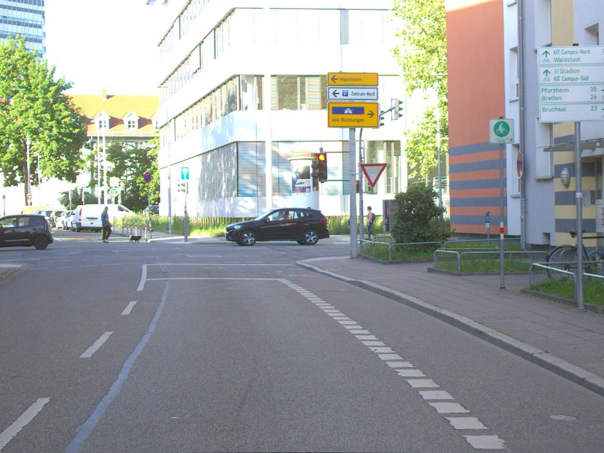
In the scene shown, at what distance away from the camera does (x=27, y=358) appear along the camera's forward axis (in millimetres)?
13632

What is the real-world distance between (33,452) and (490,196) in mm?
33685

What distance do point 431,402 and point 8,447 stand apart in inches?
133

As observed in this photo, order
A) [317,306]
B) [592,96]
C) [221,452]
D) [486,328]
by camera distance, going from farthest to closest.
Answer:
[317,306] > [592,96] > [486,328] > [221,452]

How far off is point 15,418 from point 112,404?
0.79 m

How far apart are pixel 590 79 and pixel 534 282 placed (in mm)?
6656

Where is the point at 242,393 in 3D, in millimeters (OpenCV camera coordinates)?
(-485, 1341, 10467)

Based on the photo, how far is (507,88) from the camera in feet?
128

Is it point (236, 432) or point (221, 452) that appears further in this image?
point (236, 432)

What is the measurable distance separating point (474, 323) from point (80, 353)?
5353mm

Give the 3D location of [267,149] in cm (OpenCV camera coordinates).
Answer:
(-197, -435, 7315)

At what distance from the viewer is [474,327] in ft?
54.0

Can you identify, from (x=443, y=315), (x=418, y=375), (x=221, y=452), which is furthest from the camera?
(x=443, y=315)

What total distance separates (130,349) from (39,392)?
10.3ft

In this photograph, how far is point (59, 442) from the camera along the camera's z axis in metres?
8.45

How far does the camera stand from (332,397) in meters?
10.3

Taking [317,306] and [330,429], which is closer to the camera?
[330,429]

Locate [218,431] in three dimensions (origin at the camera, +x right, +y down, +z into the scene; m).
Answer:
(-0.57, 1.37, 8.71)

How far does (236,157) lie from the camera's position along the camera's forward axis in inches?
3055

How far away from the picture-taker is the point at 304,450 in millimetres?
8053

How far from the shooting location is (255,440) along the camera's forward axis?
837 centimetres

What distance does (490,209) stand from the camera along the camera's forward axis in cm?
4086
